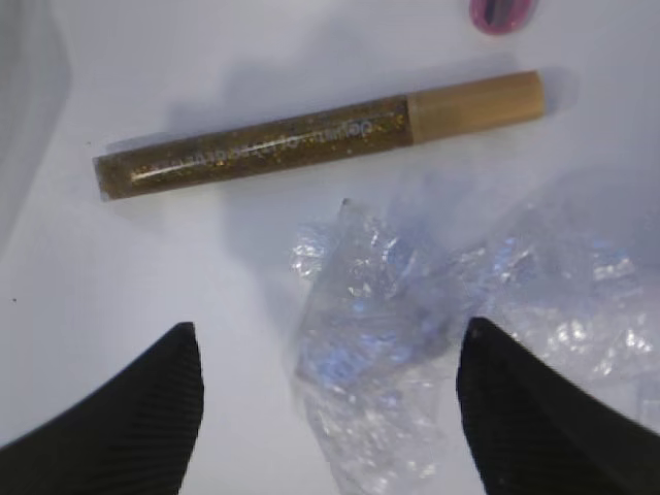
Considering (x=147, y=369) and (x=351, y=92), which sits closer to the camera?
(x=147, y=369)

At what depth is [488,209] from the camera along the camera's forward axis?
0.475 ft

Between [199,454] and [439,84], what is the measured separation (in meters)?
0.156

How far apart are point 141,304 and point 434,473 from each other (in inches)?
4.55

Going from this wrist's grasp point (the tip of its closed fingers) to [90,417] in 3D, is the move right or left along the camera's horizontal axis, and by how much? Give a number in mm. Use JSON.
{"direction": "left", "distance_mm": 36}

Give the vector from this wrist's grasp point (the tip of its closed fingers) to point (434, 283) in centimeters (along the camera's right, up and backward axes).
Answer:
(3.2, 0.9, -3.2)

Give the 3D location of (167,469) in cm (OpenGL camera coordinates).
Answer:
(-3.1, -4.6, -9.8)

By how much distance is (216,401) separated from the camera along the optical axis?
0.600ft

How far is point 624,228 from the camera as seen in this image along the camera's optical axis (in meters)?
0.138

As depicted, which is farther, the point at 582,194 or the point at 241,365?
the point at 241,365

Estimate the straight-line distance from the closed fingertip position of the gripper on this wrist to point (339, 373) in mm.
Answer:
53

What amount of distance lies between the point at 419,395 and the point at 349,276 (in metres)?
0.045

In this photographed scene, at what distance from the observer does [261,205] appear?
0.527ft

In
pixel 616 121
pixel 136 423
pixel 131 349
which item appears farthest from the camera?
pixel 131 349

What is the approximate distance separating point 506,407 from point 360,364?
0.078 metres

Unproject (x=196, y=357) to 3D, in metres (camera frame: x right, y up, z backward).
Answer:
(-0.030, -0.029, -0.113)

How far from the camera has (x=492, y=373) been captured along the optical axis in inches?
3.88

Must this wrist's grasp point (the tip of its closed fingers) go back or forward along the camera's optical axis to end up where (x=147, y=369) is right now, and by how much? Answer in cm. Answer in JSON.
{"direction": "back", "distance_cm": 2.9}

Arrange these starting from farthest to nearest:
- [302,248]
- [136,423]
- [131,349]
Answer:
[131,349] → [302,248] → [136,423]

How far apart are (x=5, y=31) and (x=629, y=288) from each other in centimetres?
20.8

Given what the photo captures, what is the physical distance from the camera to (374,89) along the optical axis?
0.144 metres

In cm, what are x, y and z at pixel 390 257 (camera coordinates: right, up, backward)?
(1.8, -0.9, -15.5)

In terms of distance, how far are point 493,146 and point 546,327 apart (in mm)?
55

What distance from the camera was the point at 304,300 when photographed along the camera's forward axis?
0.165m

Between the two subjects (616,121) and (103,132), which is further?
(103,132)

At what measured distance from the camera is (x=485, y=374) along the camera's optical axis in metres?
0.102

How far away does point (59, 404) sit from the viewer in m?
0.201
